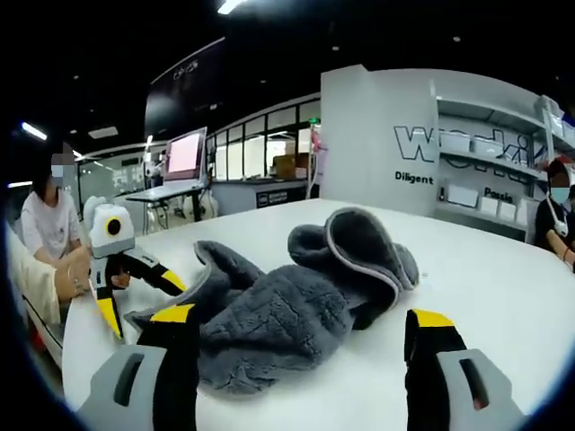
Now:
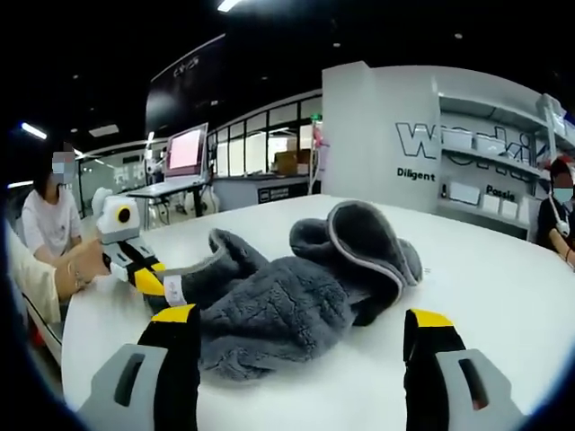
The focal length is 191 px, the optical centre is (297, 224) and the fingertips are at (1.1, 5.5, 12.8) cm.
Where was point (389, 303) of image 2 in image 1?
[386, 306]
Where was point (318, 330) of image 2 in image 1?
[321, 338]
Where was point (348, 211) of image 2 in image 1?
[345, 218]
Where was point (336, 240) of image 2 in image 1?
[333, 246]
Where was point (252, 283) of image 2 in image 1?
[250, 295]
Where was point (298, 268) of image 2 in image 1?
[297, 278]
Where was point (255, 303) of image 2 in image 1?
[256, 316]
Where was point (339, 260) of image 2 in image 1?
[336, 266]
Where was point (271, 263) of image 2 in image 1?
[267, 275]
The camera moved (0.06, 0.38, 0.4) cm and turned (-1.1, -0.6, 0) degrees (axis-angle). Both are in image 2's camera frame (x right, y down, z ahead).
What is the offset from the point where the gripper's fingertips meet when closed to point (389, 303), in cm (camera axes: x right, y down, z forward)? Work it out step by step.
Same point in image 1: (386, 306)
Lens distortion: too large to triangulate
Estimated depth ≈ 16.1 cm
Right of the camera ≈ 9.0 cm
Down from the camera ≈ 7.8 cm
Offset = (right, down, depth) - fingertips = (9.0, 7.8, 16.1) - (1.1, 5.5, 12.8) = (7.9, 2.3, 3.3) cm
Between the fingers? no
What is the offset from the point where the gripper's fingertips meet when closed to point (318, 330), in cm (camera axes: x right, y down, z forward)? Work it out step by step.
Same point in image 1: (321, 338)
Lens distortion: too large to triangulate
Estimated depth ≈ 13.5 cm
Right of the camera ≈ 1.6 cm
Down from the camera ≈ 8.5 cm
Offset = (right, down, depth) - fingertips = (1.6, 8.5, 13.5) - (1.1, 5.5, 12.8) = (0.5, 3.0, 0.7) cm
Between the fingers? no
